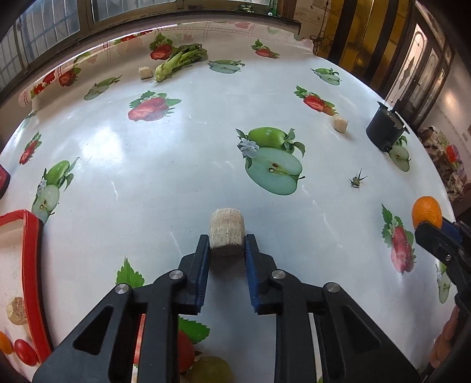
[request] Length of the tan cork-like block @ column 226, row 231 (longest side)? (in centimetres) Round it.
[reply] 3 centimeters
